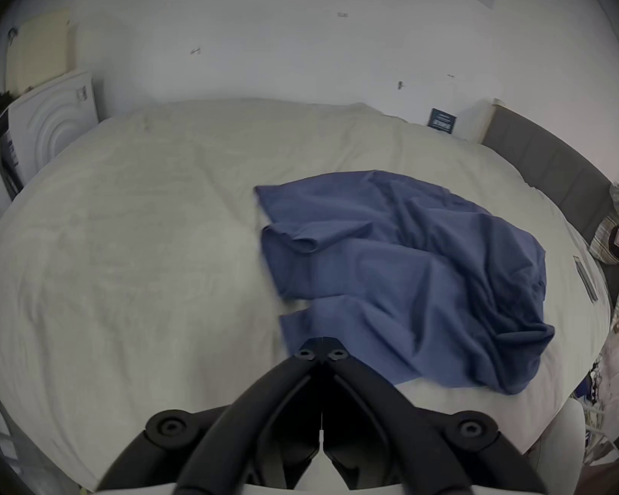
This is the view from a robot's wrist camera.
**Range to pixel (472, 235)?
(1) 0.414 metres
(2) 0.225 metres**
2

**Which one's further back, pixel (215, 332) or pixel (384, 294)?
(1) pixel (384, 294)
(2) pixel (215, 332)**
1

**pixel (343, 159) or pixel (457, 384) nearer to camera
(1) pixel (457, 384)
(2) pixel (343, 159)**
1

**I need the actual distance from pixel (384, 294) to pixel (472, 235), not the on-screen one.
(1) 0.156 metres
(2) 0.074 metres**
1

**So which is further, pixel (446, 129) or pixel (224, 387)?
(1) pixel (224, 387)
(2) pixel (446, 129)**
2

